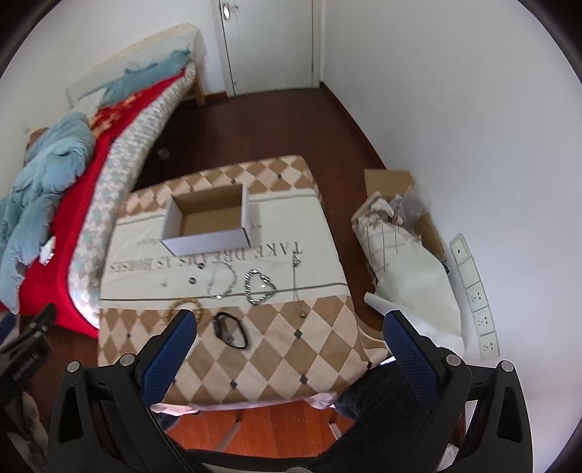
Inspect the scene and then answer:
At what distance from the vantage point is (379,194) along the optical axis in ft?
2.613

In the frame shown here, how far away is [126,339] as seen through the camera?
358mm

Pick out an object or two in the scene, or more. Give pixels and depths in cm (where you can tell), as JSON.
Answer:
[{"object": "thin necklace", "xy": [297, 287]}, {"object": "beaded bracelet", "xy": [184, 305]}, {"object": "table", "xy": [320, 328], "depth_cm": 37.6}, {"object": "black band", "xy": [231, 329]}, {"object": "empty cardboard box", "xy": [209, 227]}]

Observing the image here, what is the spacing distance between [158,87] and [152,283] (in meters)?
1.450

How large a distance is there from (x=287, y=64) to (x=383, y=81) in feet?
4.220

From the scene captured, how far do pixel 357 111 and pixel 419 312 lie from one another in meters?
1.336

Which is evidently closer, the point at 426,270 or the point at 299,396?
the point at 299,396

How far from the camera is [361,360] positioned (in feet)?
1.127

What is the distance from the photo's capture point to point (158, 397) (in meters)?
0.061

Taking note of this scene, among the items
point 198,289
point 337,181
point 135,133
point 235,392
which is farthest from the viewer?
point 337,181

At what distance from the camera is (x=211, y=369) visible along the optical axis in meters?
0.340

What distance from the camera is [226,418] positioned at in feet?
2.030

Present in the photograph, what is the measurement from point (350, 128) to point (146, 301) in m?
1.635

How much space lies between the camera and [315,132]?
1415 mm

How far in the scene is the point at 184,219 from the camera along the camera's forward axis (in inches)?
19.75

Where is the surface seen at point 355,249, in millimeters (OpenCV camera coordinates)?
(293, 7, 965)

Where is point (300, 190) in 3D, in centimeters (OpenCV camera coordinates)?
(2.6, -14.0, 53.7)

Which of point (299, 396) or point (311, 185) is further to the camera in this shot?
point (311, 185)
